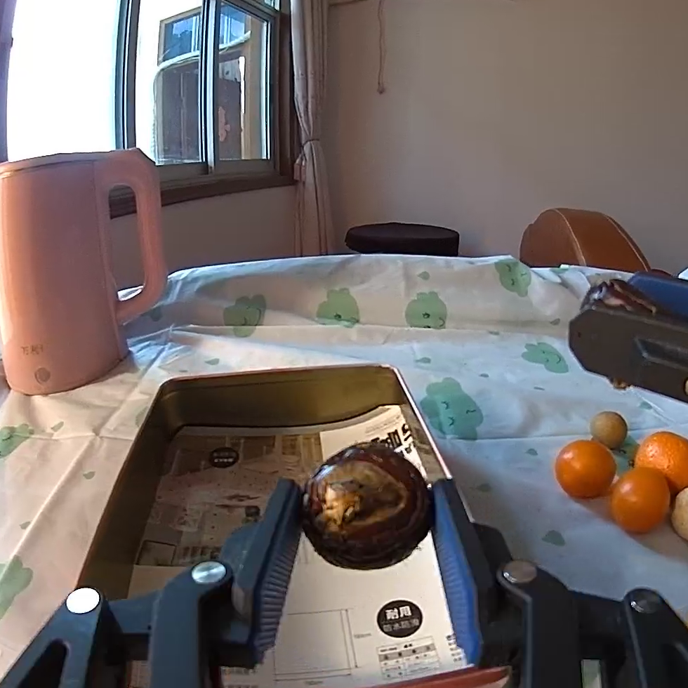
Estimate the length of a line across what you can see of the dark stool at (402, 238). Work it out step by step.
Real size ≈ 56.9 cm
Endpoints: (345, 236), (458, 240)
Size in the image = sqrt((458 - 345)^2 + (240 - 236)^2) = 113 px
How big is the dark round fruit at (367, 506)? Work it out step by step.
Real size ≈ 3.4 cm
Endpoints: (324, 558), (407, 460)
Size in the image = sqrt((407 - 324)^2 + (558 - 460)^2) = 128 px
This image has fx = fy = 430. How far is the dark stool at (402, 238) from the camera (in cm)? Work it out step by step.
Distance from the camera = focal length * real size / size in the image = 430 * 56.9 / 113 = 216.5 cm
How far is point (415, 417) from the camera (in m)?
0.218
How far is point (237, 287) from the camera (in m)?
0.438
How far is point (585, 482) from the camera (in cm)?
21.1
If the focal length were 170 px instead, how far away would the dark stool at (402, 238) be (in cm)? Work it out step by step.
Distance from the camera = focal length * real size / size in the image = 170 * 56.9 / 113 = 85.6 cm
